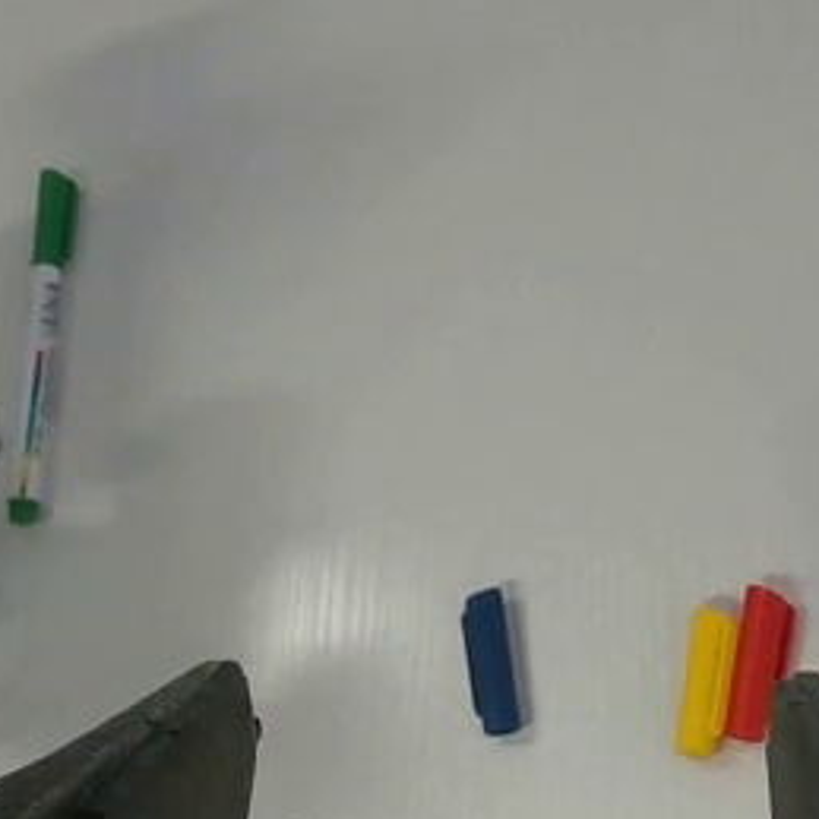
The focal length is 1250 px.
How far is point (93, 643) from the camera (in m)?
0.413
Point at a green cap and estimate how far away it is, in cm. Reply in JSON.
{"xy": [52, 191], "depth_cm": 46.7}
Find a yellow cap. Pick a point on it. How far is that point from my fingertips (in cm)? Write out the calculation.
Where the fingertips would meet: pixel (532, 685), depth ~ 14.9 cm
Yellow cap: pixel (713, 634), depth ~ 34.0 cm
Forward = object depth - fingertip depth = 34.0 - 14.9 = 19.1 cm
Right of the fingertips ~ 4.5 cm
Down from the fingertips ~ 0.8 cm
Distance = sqrt(forward**2 + right**2 + down**2) = sqrt(19.1**2 + 4.5**2 + 0.8**2) = 19.6 cm
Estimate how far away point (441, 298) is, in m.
0.411
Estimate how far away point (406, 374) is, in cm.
40.6
